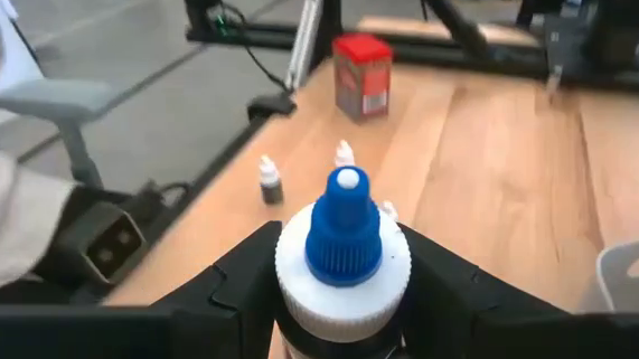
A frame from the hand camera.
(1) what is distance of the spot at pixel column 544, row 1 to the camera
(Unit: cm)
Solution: Roughly 74.3cm from the viewpoint.
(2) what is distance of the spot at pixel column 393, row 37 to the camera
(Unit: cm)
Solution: Roughly 56.2cm from the viewpoint.
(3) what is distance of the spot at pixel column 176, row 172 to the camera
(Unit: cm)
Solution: Roughly 159.5cm from the viewpoint.
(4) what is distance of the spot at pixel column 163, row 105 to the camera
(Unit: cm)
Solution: Roughly 205.7cm from the viewpoint.
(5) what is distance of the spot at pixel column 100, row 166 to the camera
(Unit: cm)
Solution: Roughly 167.1cm from the viewpoint.
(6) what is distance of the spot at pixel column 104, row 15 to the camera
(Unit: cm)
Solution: Roughly 347.1cm from the viewpoint.
